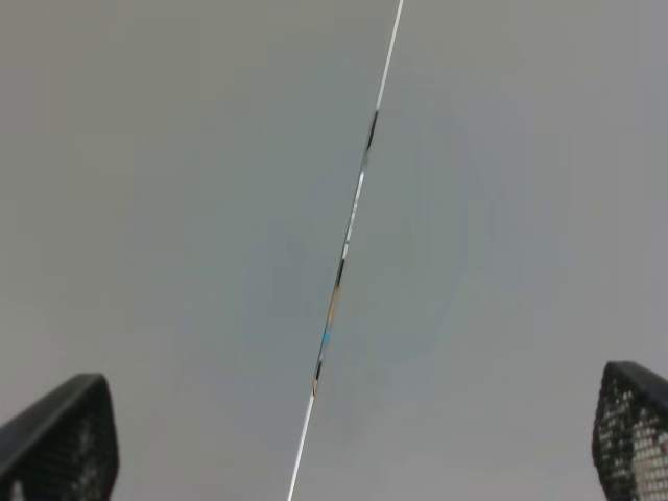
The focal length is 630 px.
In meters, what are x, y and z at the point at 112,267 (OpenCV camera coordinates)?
(-0.161, 0.010, 0.465)

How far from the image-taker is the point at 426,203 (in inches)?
17.62

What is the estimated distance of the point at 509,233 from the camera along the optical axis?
0.439 metres

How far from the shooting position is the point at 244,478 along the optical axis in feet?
1.569

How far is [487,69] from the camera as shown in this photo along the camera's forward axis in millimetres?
437

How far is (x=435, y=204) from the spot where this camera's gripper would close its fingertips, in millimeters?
341

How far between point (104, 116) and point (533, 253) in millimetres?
318

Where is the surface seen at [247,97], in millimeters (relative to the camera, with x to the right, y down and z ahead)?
(-60, -112, 452)

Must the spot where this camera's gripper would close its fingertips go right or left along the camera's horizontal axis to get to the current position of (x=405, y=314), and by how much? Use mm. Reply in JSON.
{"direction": "right", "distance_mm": 49}

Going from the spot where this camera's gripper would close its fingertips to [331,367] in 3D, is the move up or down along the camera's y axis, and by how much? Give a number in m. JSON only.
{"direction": "down", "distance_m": 0.054}

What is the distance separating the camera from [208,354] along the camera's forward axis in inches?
18.45

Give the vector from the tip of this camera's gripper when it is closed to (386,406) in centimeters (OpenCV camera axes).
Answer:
(3.6, 8.1, 34.3)

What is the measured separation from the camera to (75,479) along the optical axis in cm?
10.2

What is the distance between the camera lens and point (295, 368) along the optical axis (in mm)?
467

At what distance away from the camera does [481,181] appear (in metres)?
0.440

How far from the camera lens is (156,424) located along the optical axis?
477mm

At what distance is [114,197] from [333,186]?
159mm

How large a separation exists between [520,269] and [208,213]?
0.226m

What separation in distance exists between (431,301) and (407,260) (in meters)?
0.034

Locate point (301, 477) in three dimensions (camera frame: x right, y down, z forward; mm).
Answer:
(-23, 168, 475)

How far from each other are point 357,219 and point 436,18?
0.150 metres

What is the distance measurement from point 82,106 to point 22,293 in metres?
0.145
